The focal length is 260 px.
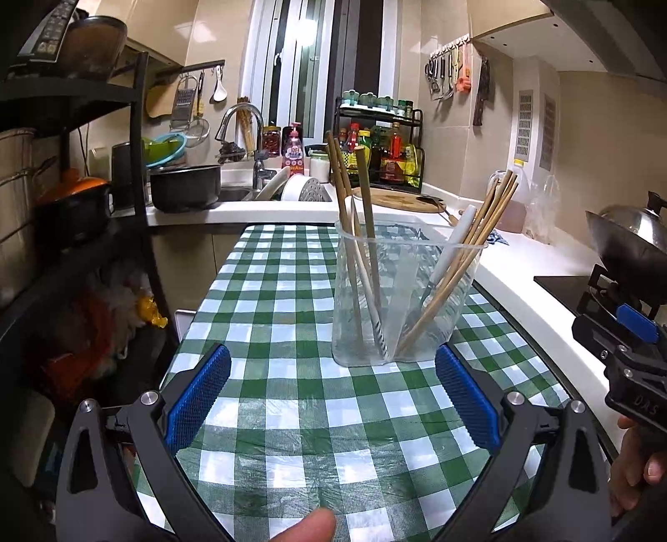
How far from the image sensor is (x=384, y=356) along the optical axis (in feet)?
0.893

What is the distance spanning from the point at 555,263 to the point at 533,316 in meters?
0.355

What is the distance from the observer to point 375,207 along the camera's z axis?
75.1cm

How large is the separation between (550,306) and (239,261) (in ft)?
1.871

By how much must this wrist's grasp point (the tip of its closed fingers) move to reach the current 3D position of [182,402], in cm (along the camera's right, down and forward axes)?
(-5.1, 1.0, -6.3)

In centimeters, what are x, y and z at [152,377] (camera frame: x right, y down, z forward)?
(-55.9, 32.8, 59.2)

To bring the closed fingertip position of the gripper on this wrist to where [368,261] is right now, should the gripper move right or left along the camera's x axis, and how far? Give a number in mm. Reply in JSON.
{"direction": "right", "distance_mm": 30}

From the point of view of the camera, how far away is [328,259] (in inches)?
20.35

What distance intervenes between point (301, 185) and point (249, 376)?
2.208 ft

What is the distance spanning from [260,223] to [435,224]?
0.482m

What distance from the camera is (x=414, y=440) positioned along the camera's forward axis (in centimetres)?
18.8

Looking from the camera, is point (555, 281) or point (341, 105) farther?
point (341, 105)

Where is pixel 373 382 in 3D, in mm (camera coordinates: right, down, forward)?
(41, 118, 251)

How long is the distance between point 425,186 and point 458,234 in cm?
90.6

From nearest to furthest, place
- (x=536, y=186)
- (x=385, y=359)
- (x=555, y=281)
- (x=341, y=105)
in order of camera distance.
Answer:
(x=385, y=359) < (x=555, y=281) < (x=536, y=186) < (x=341, y=105)

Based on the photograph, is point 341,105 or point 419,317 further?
point 341,105

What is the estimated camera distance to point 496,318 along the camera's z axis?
0.363 meters

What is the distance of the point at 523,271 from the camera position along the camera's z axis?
1.382ft

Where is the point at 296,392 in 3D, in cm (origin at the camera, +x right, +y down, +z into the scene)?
(-3.8, 12.1, 23.4)

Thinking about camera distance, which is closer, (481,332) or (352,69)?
(481,332)

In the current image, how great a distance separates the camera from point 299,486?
0.146 metres

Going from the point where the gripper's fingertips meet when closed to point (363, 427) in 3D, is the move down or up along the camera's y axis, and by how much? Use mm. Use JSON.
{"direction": "down", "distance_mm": 108}

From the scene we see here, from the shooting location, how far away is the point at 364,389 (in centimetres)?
24.3

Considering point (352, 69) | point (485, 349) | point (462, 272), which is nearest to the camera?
point (462, 272)

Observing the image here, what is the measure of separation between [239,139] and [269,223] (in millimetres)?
714

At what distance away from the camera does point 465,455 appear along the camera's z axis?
167 mm

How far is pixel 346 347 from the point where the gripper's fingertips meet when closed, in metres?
0.141
